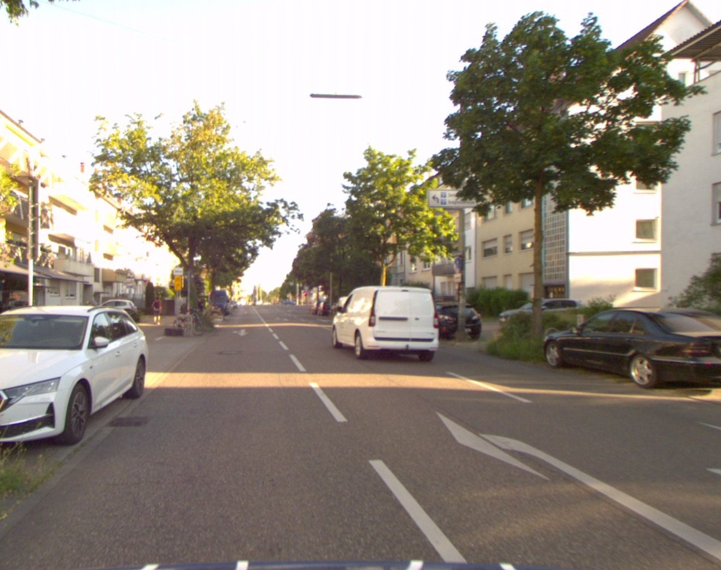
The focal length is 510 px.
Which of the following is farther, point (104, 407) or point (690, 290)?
point (690, 290)

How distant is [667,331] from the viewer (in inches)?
404

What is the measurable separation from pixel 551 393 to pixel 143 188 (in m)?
19.5

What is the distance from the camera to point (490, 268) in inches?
1642

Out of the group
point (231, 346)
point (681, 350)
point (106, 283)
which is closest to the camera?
point (681, 350)

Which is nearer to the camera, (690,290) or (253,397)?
(253,397)

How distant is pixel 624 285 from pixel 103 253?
4127cm

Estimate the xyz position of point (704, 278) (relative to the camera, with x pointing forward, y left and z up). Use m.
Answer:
(23.32, -12.58, 0.15)

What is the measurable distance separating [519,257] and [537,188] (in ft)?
76.6

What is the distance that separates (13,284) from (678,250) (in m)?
35.6

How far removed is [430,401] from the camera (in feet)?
27.2

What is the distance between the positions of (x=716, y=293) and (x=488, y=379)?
16.0 m

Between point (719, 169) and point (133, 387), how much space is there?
82.0ft

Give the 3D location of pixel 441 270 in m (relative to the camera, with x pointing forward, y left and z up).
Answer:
(47.78, -6.32, 1.16)

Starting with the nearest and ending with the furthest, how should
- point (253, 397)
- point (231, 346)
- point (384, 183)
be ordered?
point (253, 397)
point (231, 346)
point (384, 183)

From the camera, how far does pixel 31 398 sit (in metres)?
4.29

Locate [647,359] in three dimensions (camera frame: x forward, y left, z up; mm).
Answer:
(10267, -4733, -1319)

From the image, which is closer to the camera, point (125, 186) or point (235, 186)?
point (125, 186)

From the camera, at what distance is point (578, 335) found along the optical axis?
39.9 ft

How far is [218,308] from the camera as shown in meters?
42.1

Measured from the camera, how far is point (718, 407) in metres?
9.29

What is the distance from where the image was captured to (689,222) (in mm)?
25695

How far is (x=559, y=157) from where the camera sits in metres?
12.7
